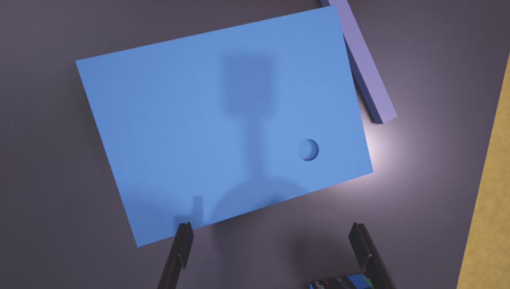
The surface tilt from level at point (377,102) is 1 degree.
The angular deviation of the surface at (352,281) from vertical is 0 degrees.
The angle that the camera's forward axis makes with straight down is 8 degrees.
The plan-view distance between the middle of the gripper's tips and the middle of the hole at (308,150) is 0.058 m.
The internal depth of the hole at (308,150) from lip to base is 0.006 m.
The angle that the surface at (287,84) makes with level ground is 0 degrees.
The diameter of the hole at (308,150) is 0.018 m.
